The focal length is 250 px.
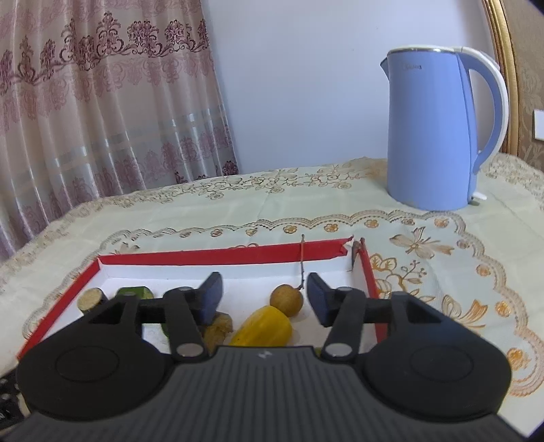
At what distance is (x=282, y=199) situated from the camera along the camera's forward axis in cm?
42.5

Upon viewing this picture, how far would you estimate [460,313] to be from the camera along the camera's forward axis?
0.154m

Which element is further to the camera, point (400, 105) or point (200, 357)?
point (400, 105)

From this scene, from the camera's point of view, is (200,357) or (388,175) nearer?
(200,357)

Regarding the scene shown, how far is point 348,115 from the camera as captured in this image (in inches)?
39.50

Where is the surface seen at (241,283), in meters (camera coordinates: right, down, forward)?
(-0.023, 0.068, 0.249)

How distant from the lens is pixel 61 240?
452mm

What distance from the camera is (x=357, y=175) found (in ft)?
1.519

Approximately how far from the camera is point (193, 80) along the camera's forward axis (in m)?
1.117

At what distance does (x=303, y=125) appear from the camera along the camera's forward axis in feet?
3.654

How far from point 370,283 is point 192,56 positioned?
4.342ft

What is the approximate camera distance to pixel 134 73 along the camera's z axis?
842 millimetres

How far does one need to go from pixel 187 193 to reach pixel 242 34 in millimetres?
955

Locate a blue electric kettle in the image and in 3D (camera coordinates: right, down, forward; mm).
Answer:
[438, 129], at (232, -114, 266)

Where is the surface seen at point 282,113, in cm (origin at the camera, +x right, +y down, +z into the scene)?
(8.5, -48.1, 113.0)

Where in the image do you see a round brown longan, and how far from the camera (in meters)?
(287, 299), 0.190 meters

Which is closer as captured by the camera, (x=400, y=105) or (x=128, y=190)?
(x=400, y=105)

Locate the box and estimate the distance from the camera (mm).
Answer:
[218,256], 255 mm

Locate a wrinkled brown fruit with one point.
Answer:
[218, 328]

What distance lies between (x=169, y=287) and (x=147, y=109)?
0.962 metres

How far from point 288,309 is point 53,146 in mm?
1024
